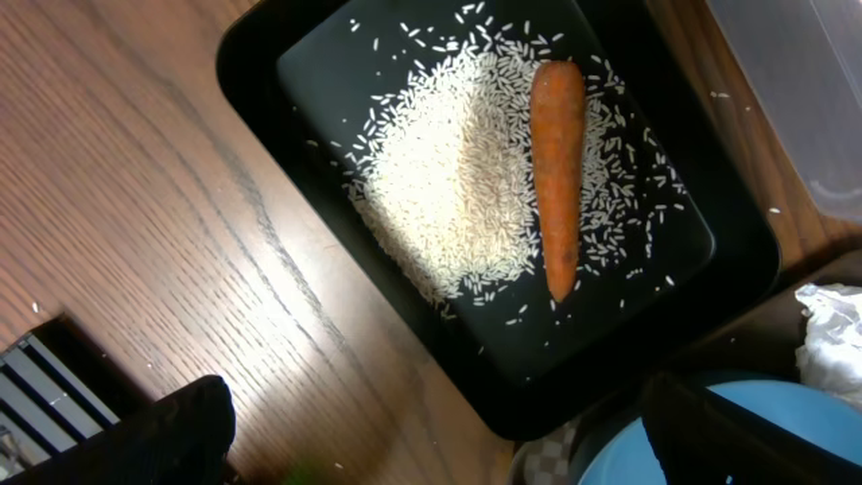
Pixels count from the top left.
hmm, the orange carrot at (558,100)... left of my hand or right?
right
Is the target, the black tray at (717,251), left or right of where the fingers are?
right
What's the approach-axis offset to the orange carrot at (558,100) from the fingertips (mm)? Digits only.
157
Tell me whether the orange carrot at (558,100) is above or below the gripper axis in the wrist view, and how far. (in mm)
40 up
Say the depth of the black tray at (717,251). (in mm) Digits only.
266
